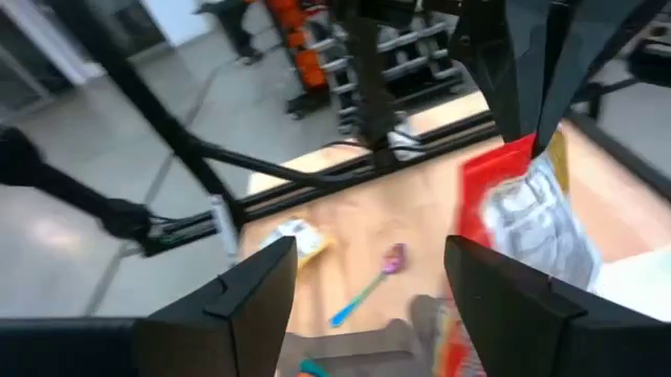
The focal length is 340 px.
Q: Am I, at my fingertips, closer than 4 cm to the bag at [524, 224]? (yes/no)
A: no
